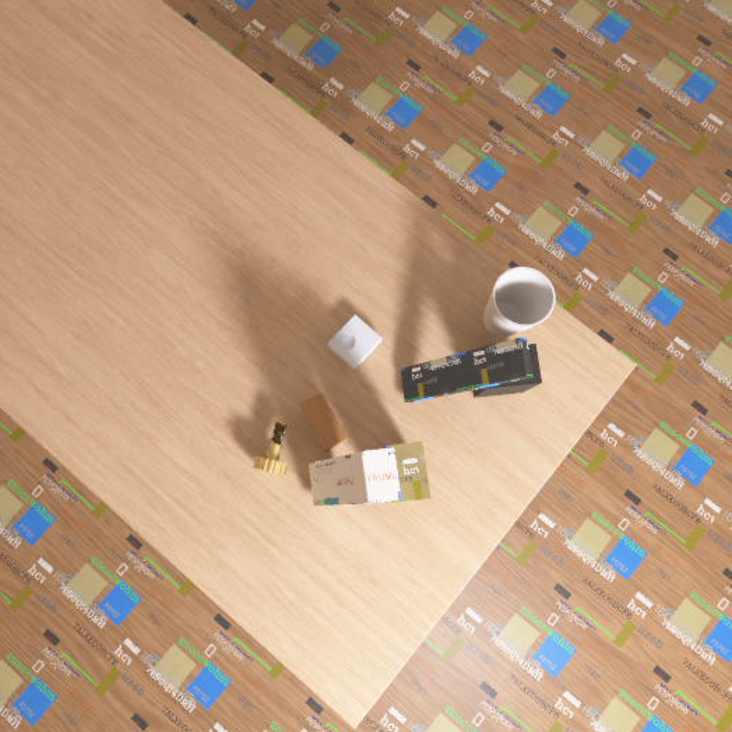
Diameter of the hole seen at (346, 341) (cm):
2.7 cm
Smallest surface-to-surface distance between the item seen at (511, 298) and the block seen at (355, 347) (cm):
15.7 cm
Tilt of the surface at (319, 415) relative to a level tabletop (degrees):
0 deg
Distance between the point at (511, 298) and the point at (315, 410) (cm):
34.2 cm
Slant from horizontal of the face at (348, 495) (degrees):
66 deg
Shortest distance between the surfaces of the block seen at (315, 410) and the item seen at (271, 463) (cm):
2.9 cm
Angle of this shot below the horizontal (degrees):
78 deg
